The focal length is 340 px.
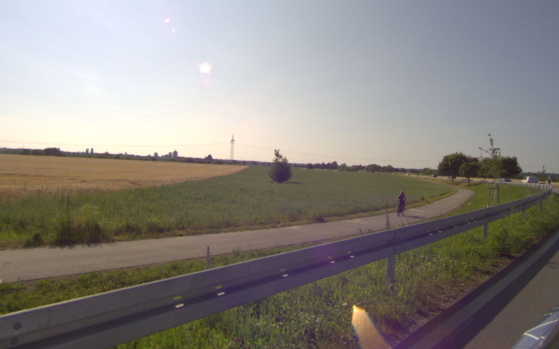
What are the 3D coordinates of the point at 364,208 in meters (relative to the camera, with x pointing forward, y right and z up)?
(26.46, 6.39, -2.43)

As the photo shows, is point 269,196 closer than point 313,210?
No

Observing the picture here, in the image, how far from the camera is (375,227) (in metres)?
17.9

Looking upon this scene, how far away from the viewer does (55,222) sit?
976 cm

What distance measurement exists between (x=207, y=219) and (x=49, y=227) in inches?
233

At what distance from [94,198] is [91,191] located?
462 cm

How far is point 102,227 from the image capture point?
1074 centimetres

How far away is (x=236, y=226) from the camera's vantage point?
50.5ft

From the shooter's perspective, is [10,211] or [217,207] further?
[217,207]

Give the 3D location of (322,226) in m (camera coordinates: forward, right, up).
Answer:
(17.37, 2.10, -2.47)

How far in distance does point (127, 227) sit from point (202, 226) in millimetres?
3198

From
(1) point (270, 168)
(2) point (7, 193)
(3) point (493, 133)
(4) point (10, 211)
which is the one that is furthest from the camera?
(1) point (270, 168)

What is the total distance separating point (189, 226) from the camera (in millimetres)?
13742

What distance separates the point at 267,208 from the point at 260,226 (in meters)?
5.50

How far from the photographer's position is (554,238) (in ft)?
26.1

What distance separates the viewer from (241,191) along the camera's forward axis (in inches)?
1375

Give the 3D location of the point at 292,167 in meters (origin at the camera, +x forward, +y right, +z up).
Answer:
(70.81, 2.55, 1.47)

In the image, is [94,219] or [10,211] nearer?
[94,219]

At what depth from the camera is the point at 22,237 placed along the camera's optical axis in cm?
952

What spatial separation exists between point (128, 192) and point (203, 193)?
601 cm

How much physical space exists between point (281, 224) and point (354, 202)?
35.5 feet

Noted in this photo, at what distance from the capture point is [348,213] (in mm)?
23914

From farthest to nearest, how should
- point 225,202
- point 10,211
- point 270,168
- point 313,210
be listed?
point 270,168 > point 225,202 > point 313,210 > point 10,211
